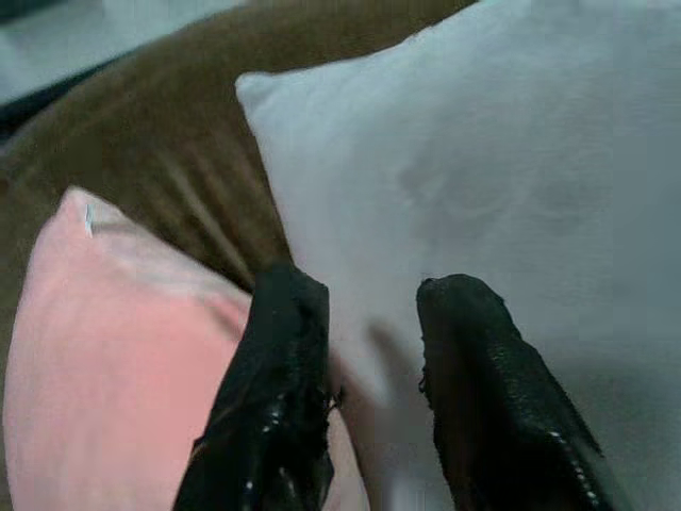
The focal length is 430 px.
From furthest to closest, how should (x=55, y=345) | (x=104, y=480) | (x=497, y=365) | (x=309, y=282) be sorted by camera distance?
(x=55, y=345)
(x=104, y=480)
(x=309, y=282)
(x=497, y=365)

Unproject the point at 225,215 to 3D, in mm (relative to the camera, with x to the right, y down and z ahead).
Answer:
(-121, -36, 443)

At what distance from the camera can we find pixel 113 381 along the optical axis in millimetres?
224

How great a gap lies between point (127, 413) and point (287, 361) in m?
0.188

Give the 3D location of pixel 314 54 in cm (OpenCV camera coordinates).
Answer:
(-2.9, -20.2, 44.4)

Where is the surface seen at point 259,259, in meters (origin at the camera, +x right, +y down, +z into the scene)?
(-0.089, 0.009, 0.459)

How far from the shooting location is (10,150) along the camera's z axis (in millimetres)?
404

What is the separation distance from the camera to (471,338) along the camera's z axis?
7.1cm

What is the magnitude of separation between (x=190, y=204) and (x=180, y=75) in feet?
0.427

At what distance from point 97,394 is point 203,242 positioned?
0.231 m

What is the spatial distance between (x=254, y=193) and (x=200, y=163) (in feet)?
0.198

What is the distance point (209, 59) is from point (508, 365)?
1.496 feet

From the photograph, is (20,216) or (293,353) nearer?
(293,353)

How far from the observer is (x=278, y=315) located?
2.88 inches

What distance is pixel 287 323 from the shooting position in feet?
0.235

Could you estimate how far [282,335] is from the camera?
68 mm

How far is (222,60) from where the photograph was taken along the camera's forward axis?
437 millimetres

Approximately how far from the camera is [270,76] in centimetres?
43.0

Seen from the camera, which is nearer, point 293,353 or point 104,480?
point 293,353

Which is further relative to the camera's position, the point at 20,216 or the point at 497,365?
the point at 20,216

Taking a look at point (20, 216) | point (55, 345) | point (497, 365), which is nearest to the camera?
point (497, 365)

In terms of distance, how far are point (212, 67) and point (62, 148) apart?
0.533ft

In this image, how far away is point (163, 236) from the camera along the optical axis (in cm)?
42.8
